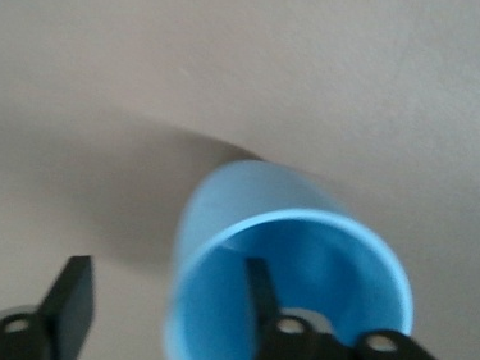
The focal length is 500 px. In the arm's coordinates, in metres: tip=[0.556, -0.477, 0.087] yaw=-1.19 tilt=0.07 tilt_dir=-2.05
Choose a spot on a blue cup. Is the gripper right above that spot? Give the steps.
Blue cup: at (254, 209)
Spot straight below the gripper: (166, 303)
Gap right in the image ≈ 0.026 m
Gap up in the image ≈ 0.038 m
Image right, in the arm's axes = (cos(yaw), sin(yaw)) = (cos(-1.19), sin(-1.19)) = (0.372, -0.928)
Image up, in the arm's axes = (-sin(yaw), cos(yaw)) = (0.928, 0.372)
Move = gap right × image right + gap up × image up = 0.026 × (0.372, -0.928) + 0.038 × (0.928, 0.372) = (0.045, -0.010) m
Goal = tip + move = (0.556, -0.477) + (0.045, -0.010) = (0.601, -0.487) m
Distance to move = √(0.045² + (-0.010)²) = 0.046 m
Lined up (within 0.02 m)? 0.046 ≥ 0.02, so no
